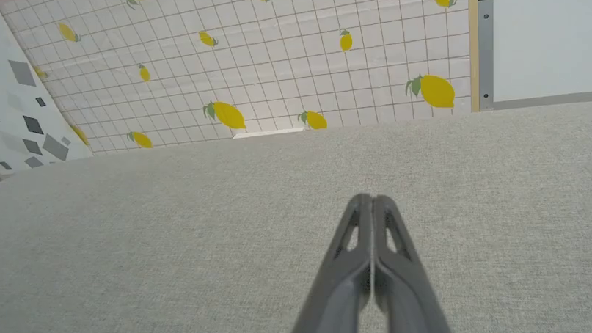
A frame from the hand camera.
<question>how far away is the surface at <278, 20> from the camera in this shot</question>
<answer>90.3 cm</answer>
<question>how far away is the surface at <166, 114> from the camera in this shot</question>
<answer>117.8 cm</answer>
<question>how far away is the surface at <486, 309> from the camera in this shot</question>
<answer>17.5 cm</answer>
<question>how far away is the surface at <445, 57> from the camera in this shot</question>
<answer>80.9 cm</answer>
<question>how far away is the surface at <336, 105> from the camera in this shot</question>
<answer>97.6 cm</answer>
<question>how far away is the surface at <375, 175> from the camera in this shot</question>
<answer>31.6 cm</answer>
